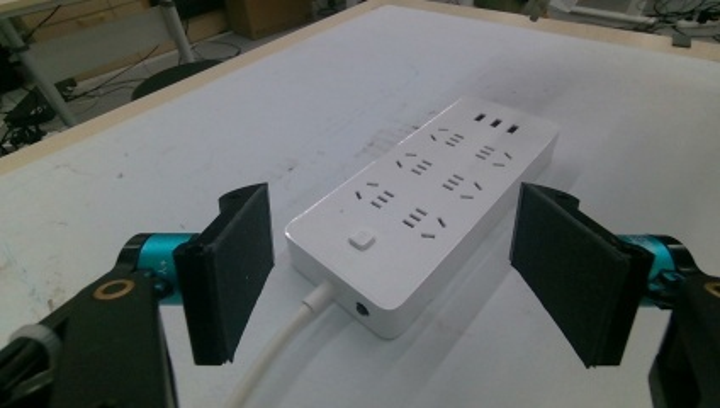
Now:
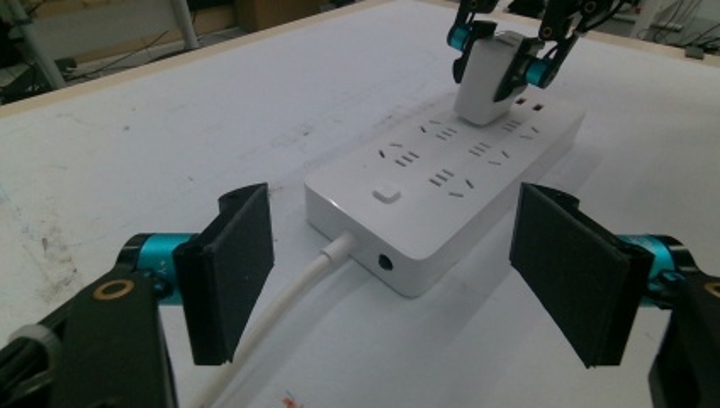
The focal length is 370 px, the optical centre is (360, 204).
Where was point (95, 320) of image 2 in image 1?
on the gripper
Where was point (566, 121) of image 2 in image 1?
[540, 143]
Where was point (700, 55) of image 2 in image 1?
[687, 42]
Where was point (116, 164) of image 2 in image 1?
[112, 215]
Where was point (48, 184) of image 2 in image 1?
[50, 242]
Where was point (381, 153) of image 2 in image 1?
[357, 195]
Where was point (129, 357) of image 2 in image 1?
on the gripper
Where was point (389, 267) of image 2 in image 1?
[366, 314]
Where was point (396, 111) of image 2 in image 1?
[378, 136]
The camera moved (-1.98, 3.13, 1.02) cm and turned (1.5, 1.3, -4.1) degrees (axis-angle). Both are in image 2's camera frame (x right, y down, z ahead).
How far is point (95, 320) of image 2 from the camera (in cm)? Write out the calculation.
Match in image 1: it moves with the camera, so can't triangulate
Estimated depth ≈ 5.9 cm
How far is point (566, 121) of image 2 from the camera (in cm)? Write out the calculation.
Match in image 1: (540, 143)
Lens distortion: small
Without the rotation = (540, 143) rotated by (-1.5, -1.3, 4.1) degrees = (533, 166)
Disparity in y = 166 - 121 = 45 px
Pixels from centre = 166 - 204 = -38 px
Depth = (focal length * move down - pixels from centre * move ahead) / disparity = (370 * 3.13 - (-38) * 1.02) / 45 = (1158.1 - (-38.76)) / 45 = 1196.86 / 45 = 26.6 cm
